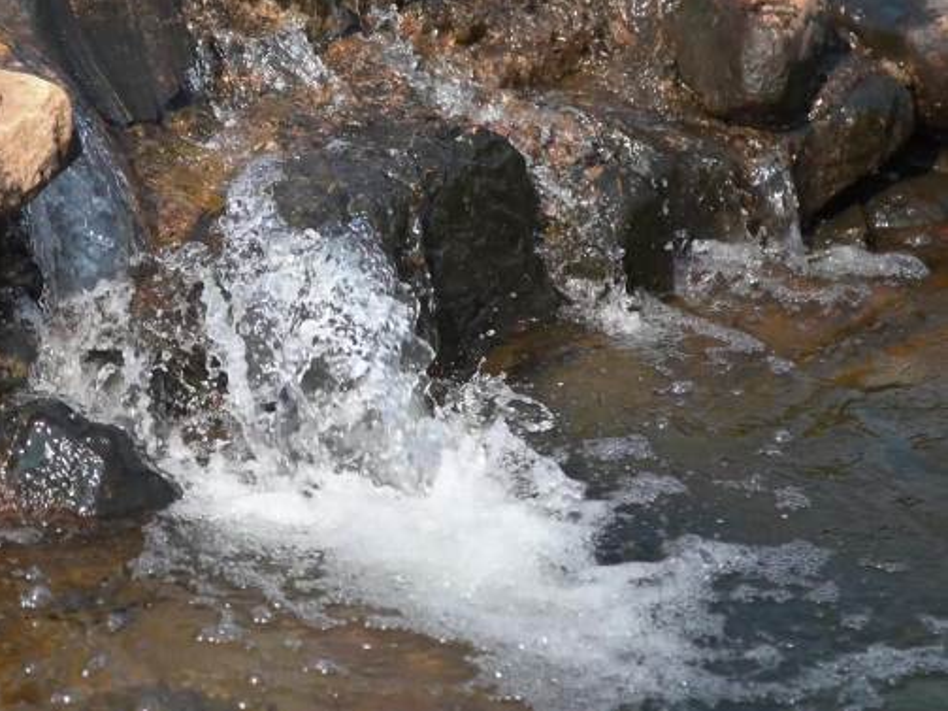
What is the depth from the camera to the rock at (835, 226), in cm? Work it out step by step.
Edges: (809, 238), (867, 238)
Real size across the line of sight ≈ 26.8 cm
Size in the image = 867 - 809 = 58 px
Focal length ≈ 1700 px
Distance from the camera = focal length · real size / size in the image = 1700 · 26.8 / 58 = 785.5 cm
